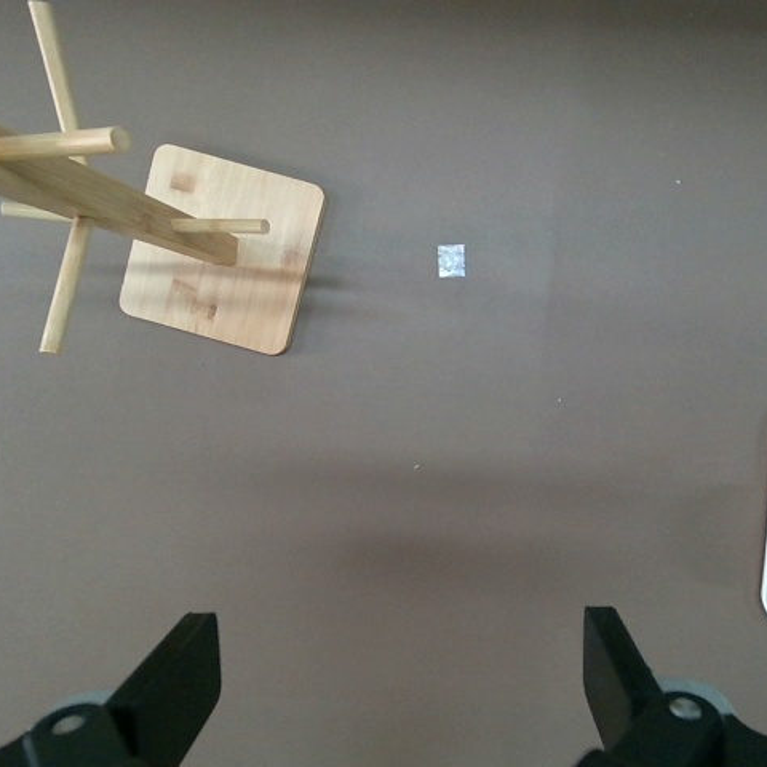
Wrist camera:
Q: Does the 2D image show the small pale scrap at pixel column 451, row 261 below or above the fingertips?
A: Above.
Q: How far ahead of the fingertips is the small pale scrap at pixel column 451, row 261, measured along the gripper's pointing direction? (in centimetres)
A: 41.8 cm.
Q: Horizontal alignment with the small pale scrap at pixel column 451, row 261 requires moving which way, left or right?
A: Right.
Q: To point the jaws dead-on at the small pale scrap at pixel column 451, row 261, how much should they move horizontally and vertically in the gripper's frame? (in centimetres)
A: 1.6 cm to the right, 14.5 cm up.
